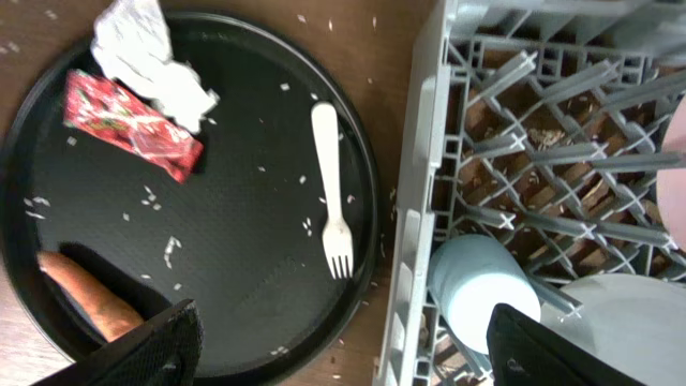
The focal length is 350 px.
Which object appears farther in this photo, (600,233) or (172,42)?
(172,42)

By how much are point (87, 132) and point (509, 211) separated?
1.344ft

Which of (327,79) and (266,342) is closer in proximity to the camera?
(327,79)

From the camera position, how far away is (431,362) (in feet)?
1.023

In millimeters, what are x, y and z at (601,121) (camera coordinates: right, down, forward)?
(238, -64, 314)

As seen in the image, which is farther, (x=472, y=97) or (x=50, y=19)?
(x=50, y=19)

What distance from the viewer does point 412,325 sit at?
0.747 ft

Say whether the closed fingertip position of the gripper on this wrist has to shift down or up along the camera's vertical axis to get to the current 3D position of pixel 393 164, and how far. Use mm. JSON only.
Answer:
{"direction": "up", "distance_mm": 61}

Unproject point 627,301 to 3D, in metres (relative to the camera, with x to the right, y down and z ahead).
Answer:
(0.203, 0.077, 0.243)

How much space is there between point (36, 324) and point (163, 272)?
127 mm

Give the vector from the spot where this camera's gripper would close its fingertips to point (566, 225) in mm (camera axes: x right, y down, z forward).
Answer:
(159, -11, 147)

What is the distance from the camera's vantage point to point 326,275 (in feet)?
1.073

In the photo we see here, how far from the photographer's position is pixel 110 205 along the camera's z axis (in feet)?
1.107

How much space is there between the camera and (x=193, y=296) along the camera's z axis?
335mm

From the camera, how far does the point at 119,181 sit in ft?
1.102

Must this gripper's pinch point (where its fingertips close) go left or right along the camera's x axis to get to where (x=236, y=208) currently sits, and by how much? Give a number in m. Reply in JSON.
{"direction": "left", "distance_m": 0.098}

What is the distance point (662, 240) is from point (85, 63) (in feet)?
1.602

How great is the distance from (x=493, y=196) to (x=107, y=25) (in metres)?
0.371

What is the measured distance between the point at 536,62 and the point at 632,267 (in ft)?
0.638

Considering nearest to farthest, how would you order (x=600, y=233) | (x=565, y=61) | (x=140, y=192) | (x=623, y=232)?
1. (x=623, y=232)
2. (x=600, y=233)
3. (x=565, y=61)
4. (x=140, y=192)

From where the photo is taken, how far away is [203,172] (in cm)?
33.1

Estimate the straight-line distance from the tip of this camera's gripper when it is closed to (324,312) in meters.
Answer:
0.248

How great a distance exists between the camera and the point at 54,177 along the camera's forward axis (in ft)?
1.112

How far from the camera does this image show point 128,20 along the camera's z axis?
30.4 centimetres

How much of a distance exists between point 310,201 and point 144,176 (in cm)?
16.4

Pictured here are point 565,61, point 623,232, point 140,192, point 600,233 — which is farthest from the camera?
point 140,192

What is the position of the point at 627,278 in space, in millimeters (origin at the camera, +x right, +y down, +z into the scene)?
(204, 61, 245)
